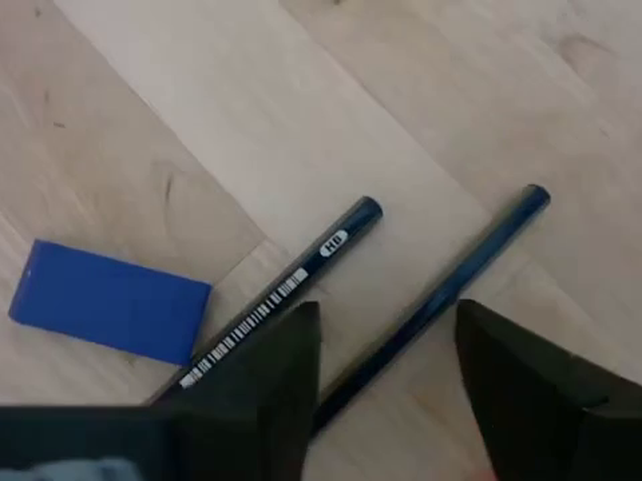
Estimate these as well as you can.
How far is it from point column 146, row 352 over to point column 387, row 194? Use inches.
My estimate is 2.7 in.
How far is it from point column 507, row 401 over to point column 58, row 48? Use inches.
My estimate is 5.3 in.
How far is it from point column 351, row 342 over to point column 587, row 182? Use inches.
My estimate is 3.0 in.
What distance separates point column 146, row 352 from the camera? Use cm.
Close to 9.9 cm.
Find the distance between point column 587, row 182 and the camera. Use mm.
110 mm or so.
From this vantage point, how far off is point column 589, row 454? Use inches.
Looks like 2.1 in.
